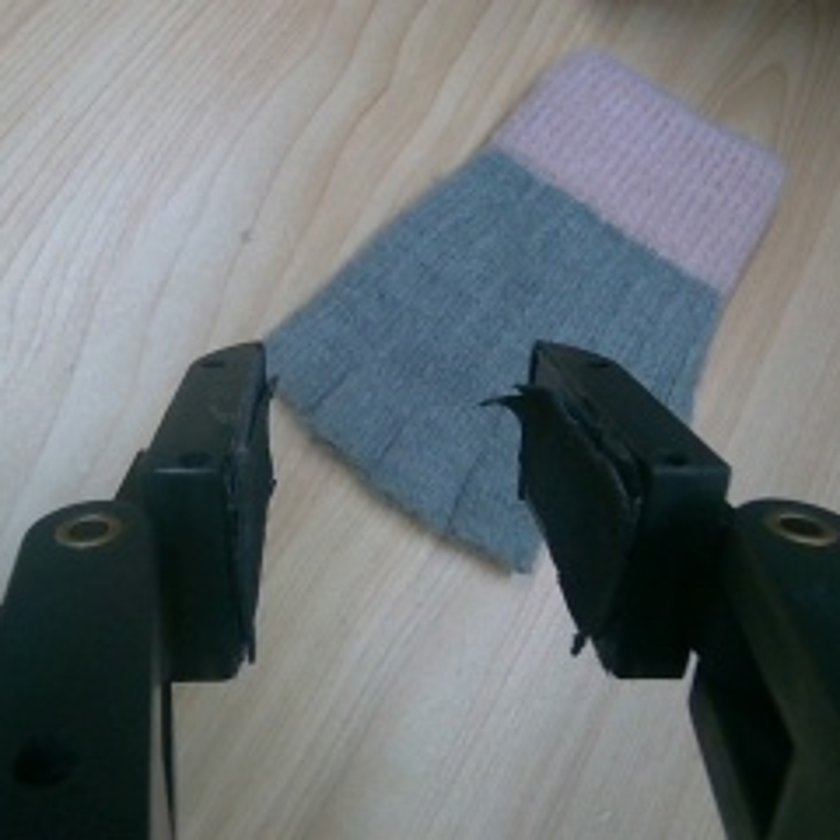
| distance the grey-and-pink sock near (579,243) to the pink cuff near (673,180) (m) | 0.05 |
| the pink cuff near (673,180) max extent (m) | 0.09 |
